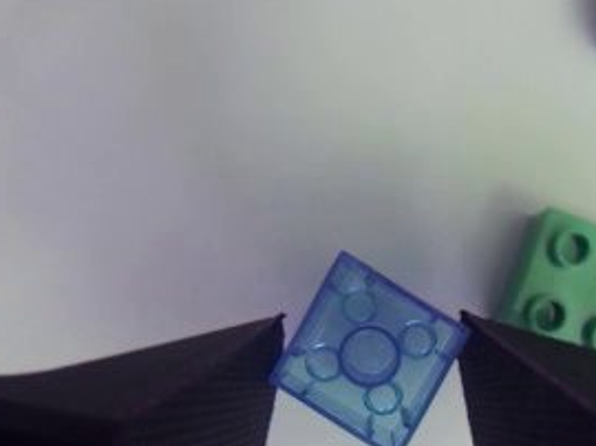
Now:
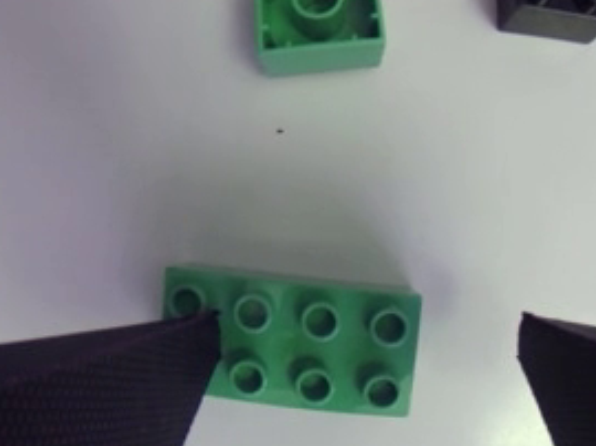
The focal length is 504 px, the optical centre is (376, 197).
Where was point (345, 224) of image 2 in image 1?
out of view
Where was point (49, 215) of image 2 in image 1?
[347, 142]
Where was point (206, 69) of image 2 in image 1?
[547, 34]
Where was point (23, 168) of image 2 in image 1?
[317, 87]
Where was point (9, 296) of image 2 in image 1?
[266, 226]
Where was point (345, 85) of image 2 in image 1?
out of view
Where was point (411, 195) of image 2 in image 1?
out of view
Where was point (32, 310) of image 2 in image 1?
[296, 245]
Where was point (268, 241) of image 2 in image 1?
out of view
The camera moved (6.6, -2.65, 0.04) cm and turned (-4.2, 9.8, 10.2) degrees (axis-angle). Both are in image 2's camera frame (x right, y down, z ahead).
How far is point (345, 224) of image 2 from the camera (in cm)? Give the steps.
In image 1: out of view, so can't triangulate
Estimated depth ≈ 13.7 cm
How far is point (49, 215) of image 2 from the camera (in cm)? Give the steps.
In image 1: (347, 142)
Lens distortion: too large to triangulate
Estimated depth ≈ 13.1 cm
